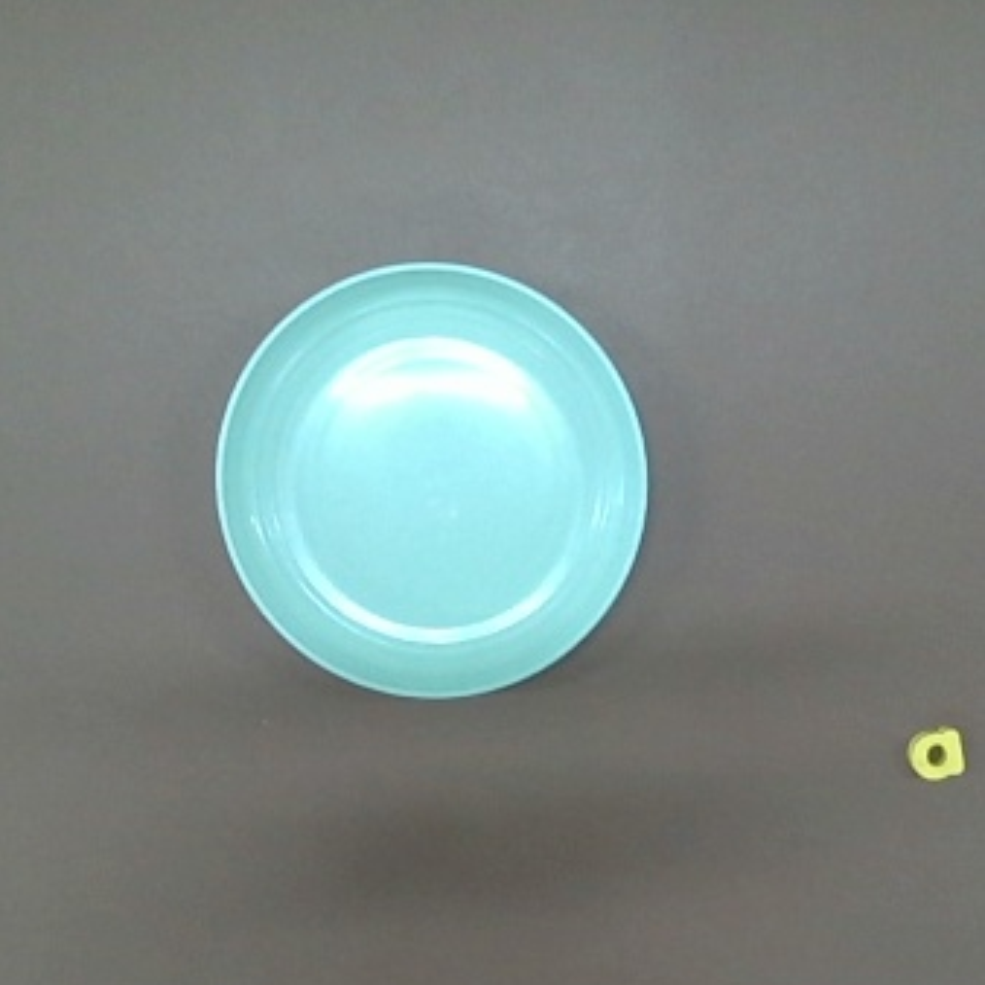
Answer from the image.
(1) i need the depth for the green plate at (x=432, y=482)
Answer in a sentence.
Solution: Relative to the camera, the green plate at (x=432, y=482) sits at a depth of 0.532 meters.
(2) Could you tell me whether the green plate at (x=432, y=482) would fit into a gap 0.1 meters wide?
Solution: No.
